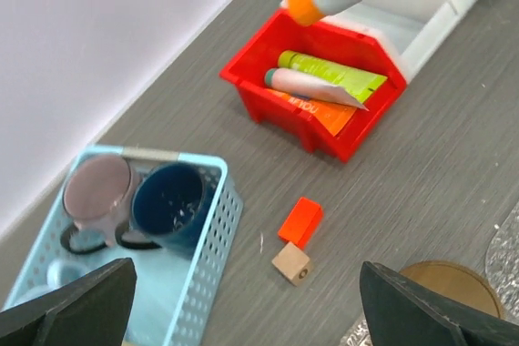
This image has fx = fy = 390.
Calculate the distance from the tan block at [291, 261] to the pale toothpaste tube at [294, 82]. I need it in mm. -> Roughly 217 mm
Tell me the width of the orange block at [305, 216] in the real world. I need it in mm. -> Roughly 31 mm
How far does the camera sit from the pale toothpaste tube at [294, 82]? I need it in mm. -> Roughly 468 mm
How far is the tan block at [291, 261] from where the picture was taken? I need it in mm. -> Roughly 402 mm
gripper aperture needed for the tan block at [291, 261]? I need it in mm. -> Roughly 36 mm
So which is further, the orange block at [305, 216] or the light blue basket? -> The orange block
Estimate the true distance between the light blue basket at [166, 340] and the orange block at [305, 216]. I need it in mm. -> Roughly 189 mm
